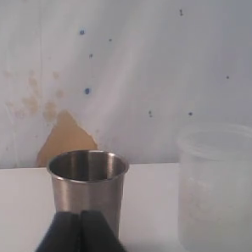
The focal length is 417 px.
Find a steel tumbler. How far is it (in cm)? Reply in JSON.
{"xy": [89, 184], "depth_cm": 40.1}
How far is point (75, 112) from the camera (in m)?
0.720
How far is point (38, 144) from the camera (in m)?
0.735
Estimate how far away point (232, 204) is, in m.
0.448
